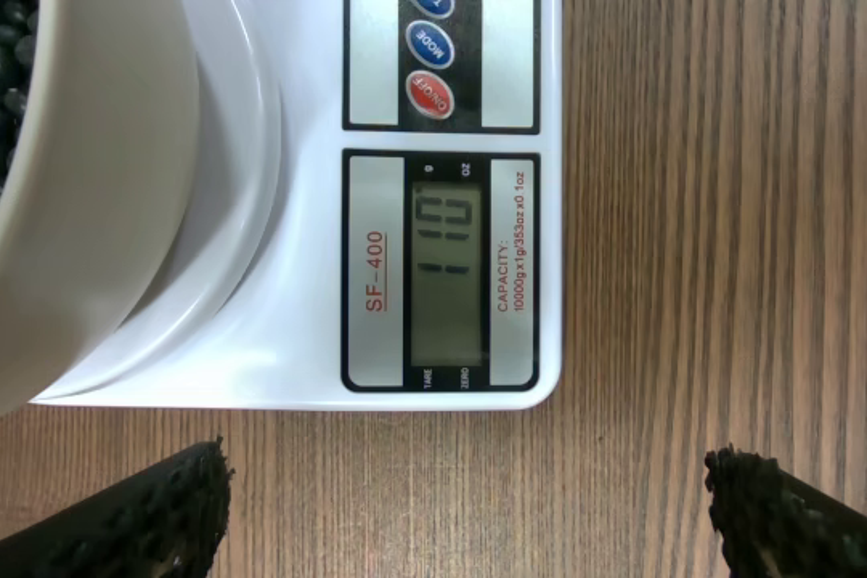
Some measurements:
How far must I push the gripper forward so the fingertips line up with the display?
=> 2.7 inches or so.
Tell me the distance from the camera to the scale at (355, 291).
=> 5.7 inches.
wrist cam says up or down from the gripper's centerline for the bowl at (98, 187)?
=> Go up.
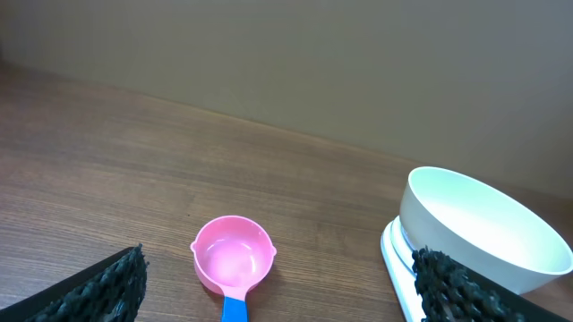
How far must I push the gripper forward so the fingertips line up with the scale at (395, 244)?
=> 7.6 inches or so.
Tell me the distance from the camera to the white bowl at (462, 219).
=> 15.0 inches.
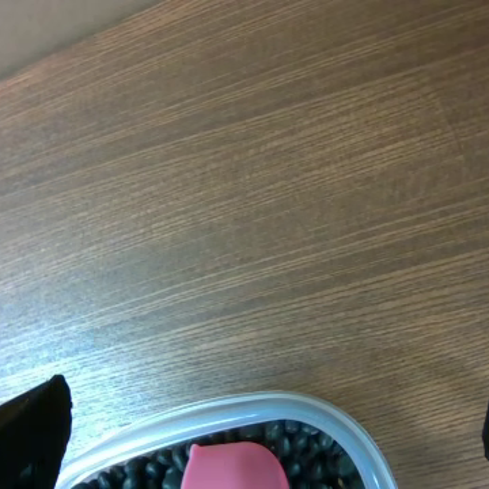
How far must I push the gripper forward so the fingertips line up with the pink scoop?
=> 2.2 inches or so.
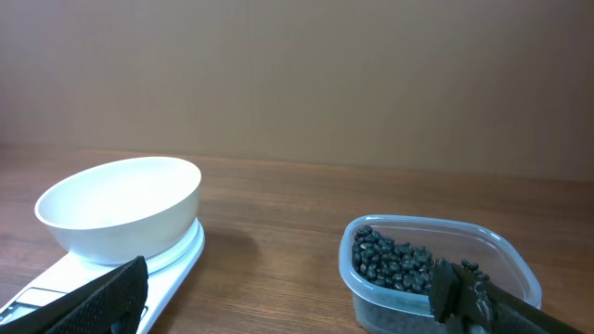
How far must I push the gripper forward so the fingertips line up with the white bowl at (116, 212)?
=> 10.0 inches or so.
